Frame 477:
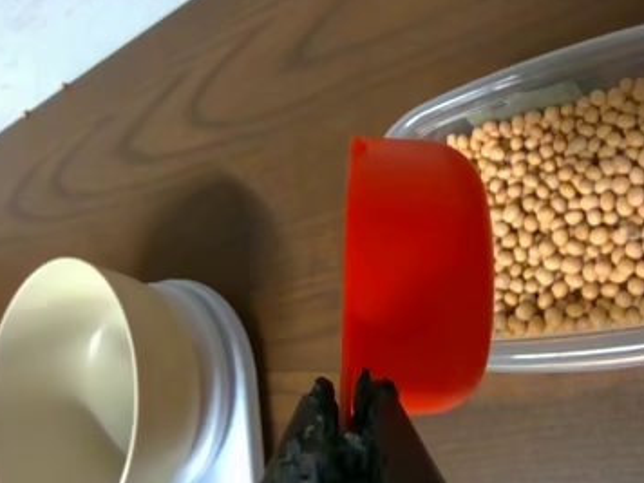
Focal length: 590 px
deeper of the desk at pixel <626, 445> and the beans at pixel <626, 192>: the desk
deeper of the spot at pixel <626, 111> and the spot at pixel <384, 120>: the spot at pixel <384, 120>
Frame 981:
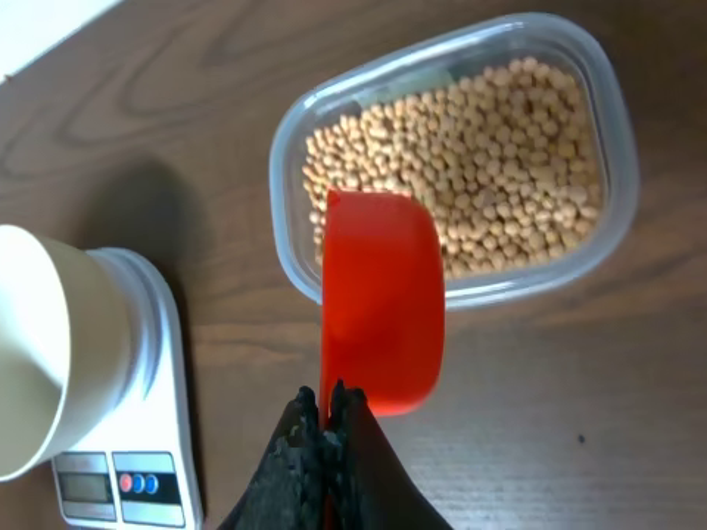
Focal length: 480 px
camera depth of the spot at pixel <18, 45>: 456 mm
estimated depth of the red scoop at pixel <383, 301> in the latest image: 110 mm
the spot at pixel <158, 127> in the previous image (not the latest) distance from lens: 495 mm
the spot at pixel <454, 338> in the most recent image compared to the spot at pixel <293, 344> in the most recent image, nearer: the spot at pixel <454, 338> in the most recent image
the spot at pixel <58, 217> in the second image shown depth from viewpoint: 441 mm
